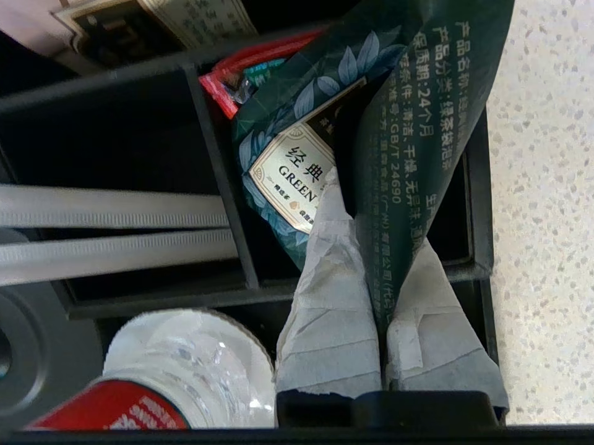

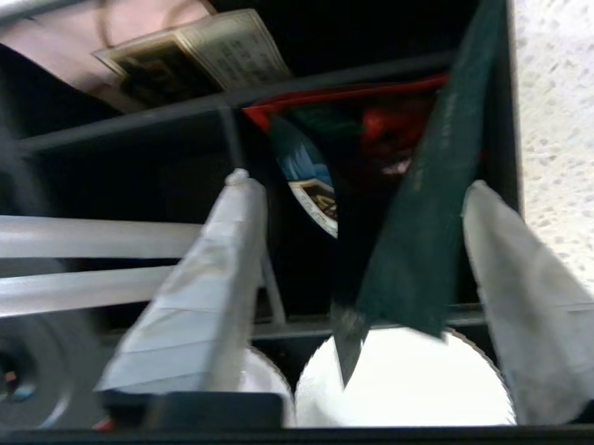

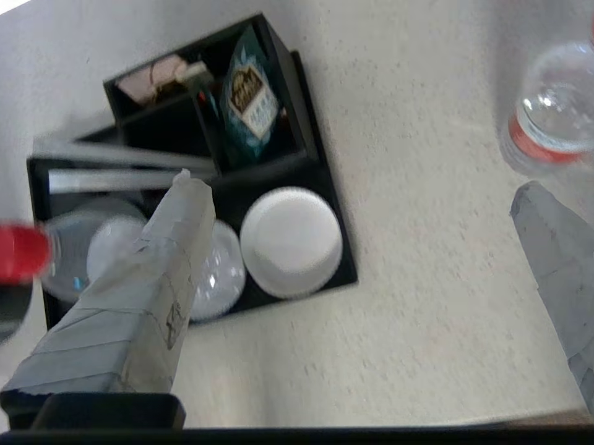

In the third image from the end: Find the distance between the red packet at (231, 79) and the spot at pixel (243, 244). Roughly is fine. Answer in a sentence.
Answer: The distance is about 53 millimetres.
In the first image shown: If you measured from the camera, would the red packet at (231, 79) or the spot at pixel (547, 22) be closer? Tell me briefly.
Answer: Closer: the red packet at (231, 79)
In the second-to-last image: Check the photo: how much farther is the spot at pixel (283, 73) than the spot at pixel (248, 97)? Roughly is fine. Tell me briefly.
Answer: Estimated 24 millimetres.
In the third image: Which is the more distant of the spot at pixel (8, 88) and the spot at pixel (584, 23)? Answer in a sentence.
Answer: It's the spot at pixel (8, 88).
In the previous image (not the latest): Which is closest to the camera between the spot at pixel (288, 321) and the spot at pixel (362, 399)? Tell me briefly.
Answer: Should be the spot at pixel (288, 321).
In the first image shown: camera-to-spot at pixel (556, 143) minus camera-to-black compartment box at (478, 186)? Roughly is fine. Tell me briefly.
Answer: Looks like 50 millimetres.
